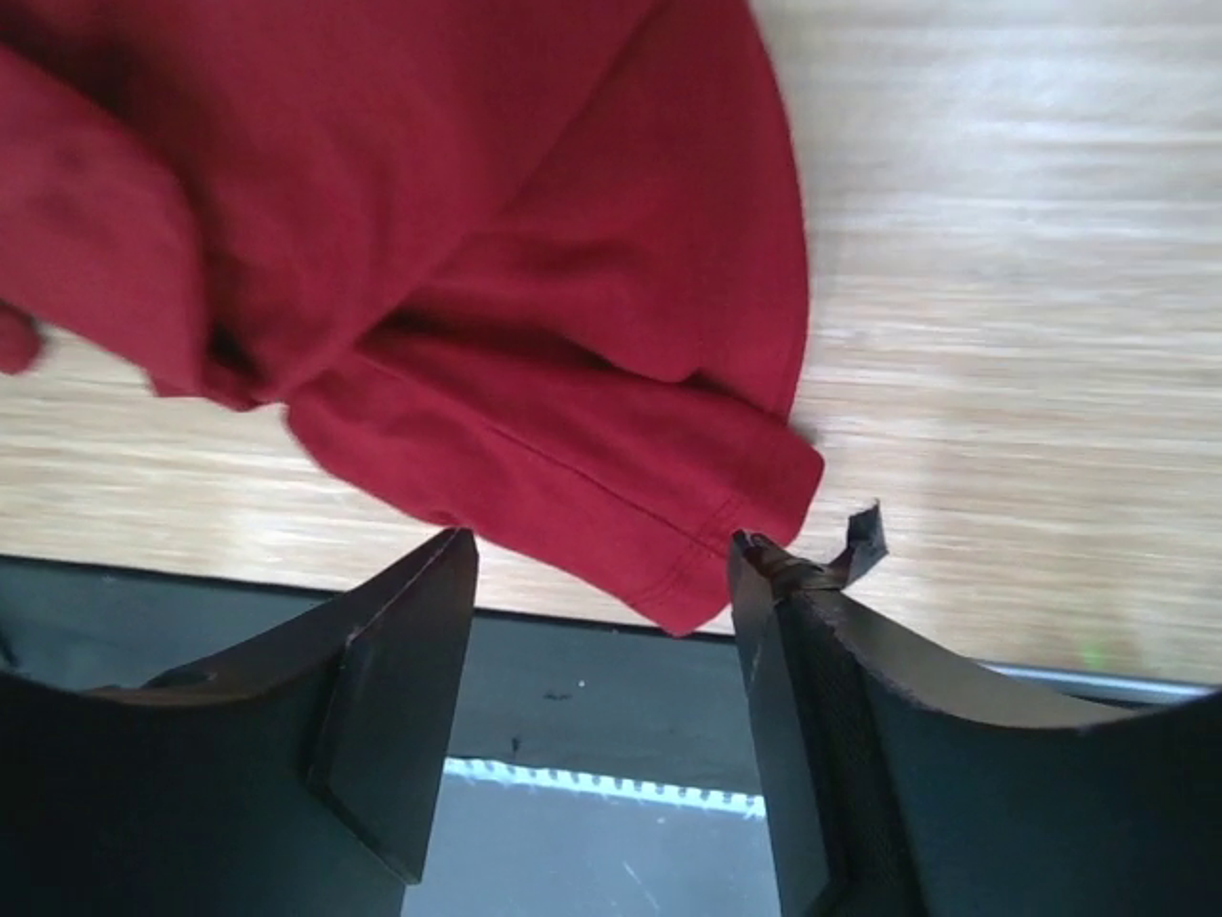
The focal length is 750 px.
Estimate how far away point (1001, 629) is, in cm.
26.7
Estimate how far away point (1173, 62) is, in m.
0.157
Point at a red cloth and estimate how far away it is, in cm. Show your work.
Pixel: (489, 234)
Endpoints: (39, 317), (804, 317)
Size in the image = 804 - 39 = 765 px
Actual size ≈ 20.0 cm
Distance = focal length × actual size / size in the image = 750 × 20.0 / 765 = 19.6 cm
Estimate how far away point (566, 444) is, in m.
0.216
